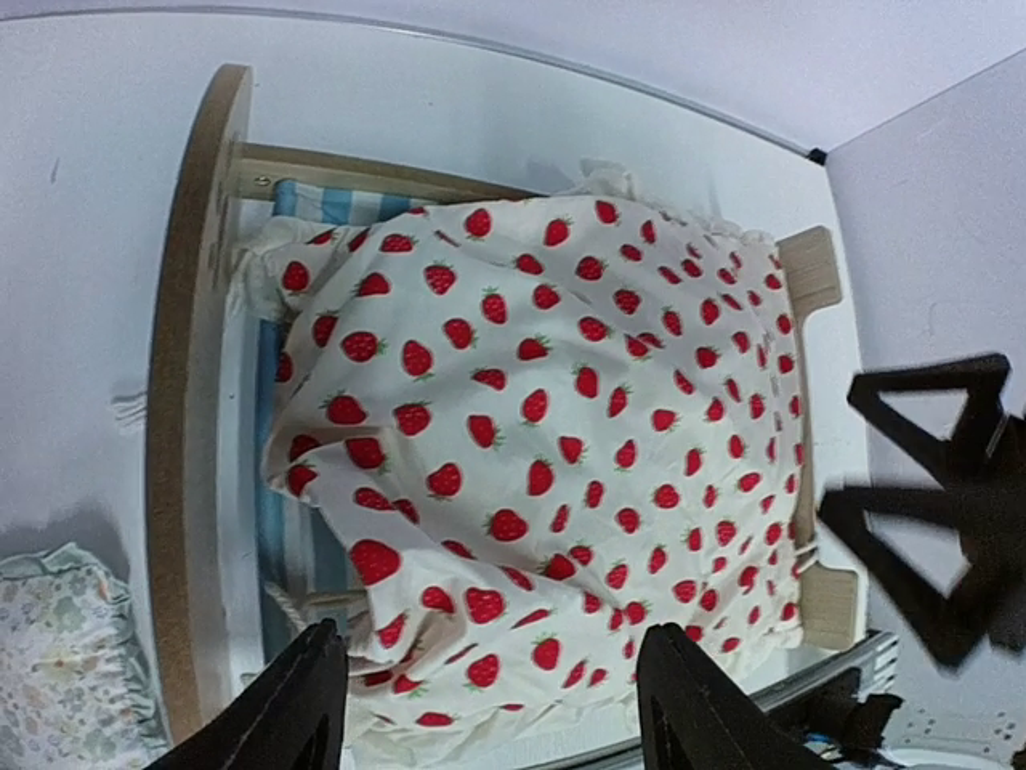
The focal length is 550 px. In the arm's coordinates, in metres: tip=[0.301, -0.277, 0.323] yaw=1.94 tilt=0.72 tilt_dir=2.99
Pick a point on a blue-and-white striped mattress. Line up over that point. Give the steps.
Blue-and-white striped mattress: pixel (298, 543)
Where the gripper would land: (385, 566)
Gap right in the picture ≈ -0.025 m
Gap up in the picture ≈ -0.011 m (measured in the arm's xy plane; from this camera angle, the point appears above the landing spot)
Picture right, in the arm's axes = (cos(yaw), sin(yaw)) = (cos(1.94), sin(1.94)) = (-0.361, 0.933)
Picture up, in the arm's axes = (-sin(yaw), cos(yaw)) = (-0.933, -0.361)
Move = gap right × picture right + gap up × picture up = -0.025 × (-0.361, 0.933) + (-0.011) × (-0.933, -0.361) = (0.019, -0.019) m
New position = tip + move = (0.301, -0.277) + (0.019, -0.019) = (0.320, -0.296) m
Length of the move = √(0.019² + (-0.019)²) = 0.027 m
Lined up before moving (within 0.02 m)? 0.027 ≥ 0.02, so no
